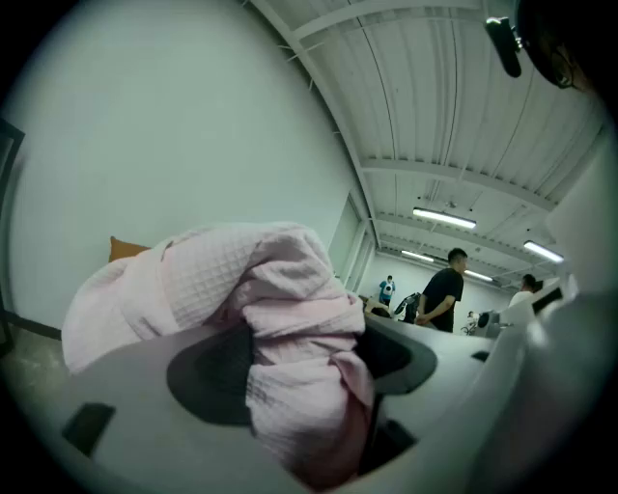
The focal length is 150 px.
3 meters — is the point at x=392, y=145 closer than that to the camera?
=> Yes.
2 meters — is the point at x=396, y=239 closer than that to the camera?
=> No.
1.9 meters — is the point at x=395, y=260 closer than that to the camera?
=> No.
1.1 meters — is the point at x=432, y=163 closer than that to the camera?
=> No.
